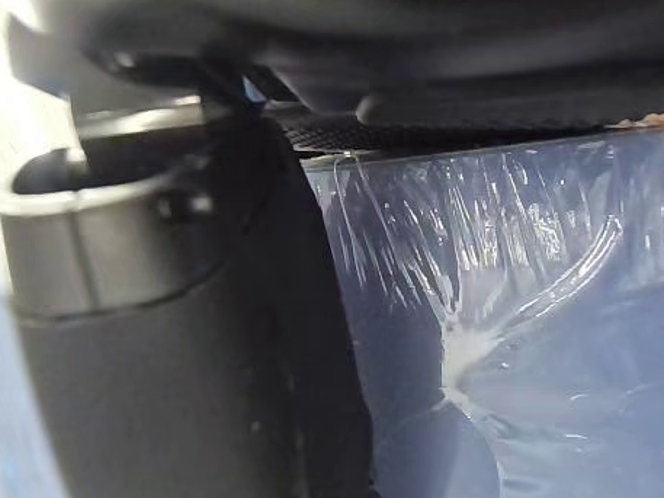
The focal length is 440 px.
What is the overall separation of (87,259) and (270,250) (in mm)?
21

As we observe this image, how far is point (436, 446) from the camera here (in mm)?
128

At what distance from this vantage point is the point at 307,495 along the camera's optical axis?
66 millimetres

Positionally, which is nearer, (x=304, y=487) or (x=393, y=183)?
(x=304, y=487)

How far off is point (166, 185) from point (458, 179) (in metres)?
0.08

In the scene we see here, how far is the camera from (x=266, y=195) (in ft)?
0.20

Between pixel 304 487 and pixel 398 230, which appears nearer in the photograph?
pixel 304 487

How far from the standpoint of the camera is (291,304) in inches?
2.61

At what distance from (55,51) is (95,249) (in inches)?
0.85

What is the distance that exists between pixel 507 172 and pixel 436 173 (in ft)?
0.06

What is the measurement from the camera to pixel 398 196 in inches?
4.36

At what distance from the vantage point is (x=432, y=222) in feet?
0.36

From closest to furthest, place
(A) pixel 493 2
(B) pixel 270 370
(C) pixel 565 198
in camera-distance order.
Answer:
(A) pixel 493 2
(B) pixel 270 370
(C) pixel 565 198

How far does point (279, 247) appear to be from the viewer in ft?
0.21

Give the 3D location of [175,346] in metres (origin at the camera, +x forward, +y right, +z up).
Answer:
(0.055, -0.019, -0.012)

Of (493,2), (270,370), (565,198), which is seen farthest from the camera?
(565,198)

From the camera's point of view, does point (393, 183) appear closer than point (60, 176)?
No

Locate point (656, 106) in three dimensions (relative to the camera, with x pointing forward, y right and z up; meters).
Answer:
(0.057, 0.045, 0.020)

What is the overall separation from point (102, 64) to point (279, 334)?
0.04 m

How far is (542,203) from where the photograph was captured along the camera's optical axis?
107 mm

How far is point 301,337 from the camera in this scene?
2.68 inches

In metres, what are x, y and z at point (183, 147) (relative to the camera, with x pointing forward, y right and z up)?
(0.053, -0.017, 0.012)

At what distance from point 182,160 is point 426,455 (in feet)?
0.38
